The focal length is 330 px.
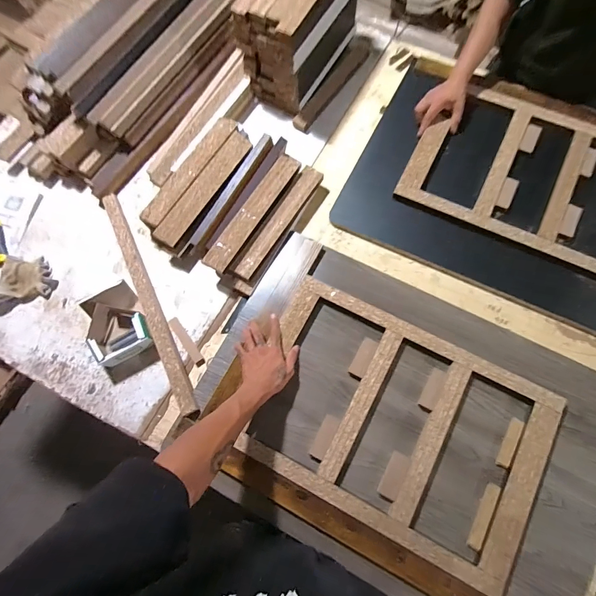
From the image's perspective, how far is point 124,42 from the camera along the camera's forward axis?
2.633ft

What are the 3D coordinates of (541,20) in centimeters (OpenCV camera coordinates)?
(52.9, -59.9, 73.5)

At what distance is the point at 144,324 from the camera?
27.47 inches

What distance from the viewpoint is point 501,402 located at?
610 mm

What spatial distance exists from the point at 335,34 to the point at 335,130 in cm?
21.2

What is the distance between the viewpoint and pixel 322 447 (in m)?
0.620

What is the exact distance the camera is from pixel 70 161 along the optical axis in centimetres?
80.2

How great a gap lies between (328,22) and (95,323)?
2.688 feet

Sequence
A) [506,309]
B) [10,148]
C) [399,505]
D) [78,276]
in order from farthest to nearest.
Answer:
[10,148] > [78,276] > [506,309] > [399,505]

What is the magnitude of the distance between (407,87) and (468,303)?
0.576 m

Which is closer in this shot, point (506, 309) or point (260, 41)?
point (506, 309)

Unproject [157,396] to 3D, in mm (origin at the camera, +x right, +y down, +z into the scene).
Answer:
(-283, 203, 690)

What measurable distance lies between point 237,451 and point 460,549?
436mm

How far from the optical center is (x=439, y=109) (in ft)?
2.625

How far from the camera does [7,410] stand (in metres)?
1.384

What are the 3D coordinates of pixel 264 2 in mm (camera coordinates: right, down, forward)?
(-64, -594, 728)

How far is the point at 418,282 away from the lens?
0.730 metres

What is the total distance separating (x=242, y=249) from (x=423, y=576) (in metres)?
0.697

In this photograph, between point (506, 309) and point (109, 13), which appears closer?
point (506, 309)

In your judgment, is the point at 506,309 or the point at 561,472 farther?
the point at 506,309

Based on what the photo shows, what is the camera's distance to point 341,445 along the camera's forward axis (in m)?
0.604

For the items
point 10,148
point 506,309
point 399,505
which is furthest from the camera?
point 10,148

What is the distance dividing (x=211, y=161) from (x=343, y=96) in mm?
390
